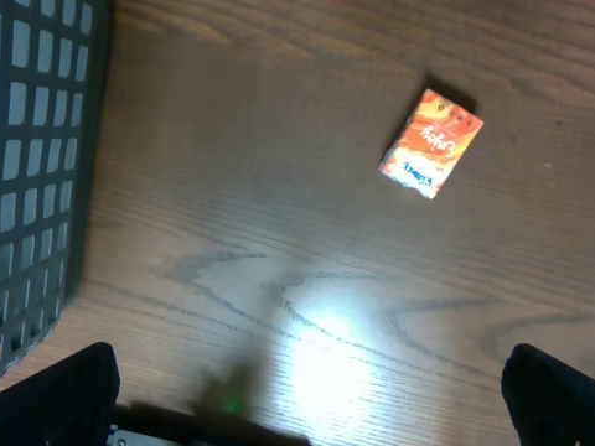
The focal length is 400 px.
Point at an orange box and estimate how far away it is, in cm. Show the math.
Location: (443, 128)
Edge pixels: (406, 186), (456, 104)
Span in pixels = √((456 - 406)² + (186 - 104)²) = 96 px
Actual span ≈ 7.3 cm
Depth = focal length × actual span / span in pixels = 400 × 7.3 / 96 = 30.4 cm
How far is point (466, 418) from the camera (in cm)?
39.7
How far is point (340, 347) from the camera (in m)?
0.395
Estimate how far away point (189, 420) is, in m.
0.426
